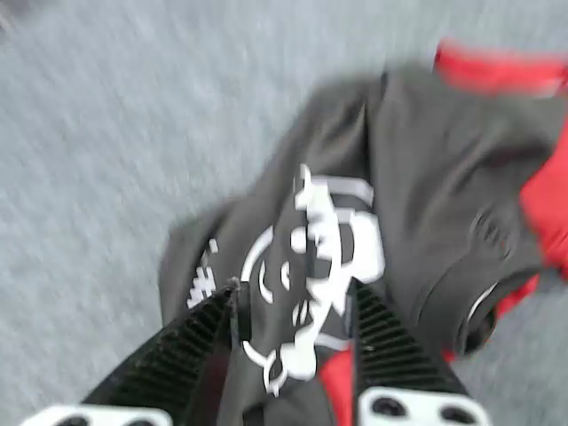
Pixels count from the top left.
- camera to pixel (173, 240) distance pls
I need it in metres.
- About 0.252 metres.
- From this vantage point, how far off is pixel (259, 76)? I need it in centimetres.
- It's roughly 26.3 centimetres from the lens.
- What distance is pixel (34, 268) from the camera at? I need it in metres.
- I'd estimate 0.254 metres.
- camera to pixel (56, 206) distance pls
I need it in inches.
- 10.1 inches.
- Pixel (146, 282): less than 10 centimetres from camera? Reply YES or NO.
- NO
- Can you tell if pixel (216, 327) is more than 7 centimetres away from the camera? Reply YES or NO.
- YES
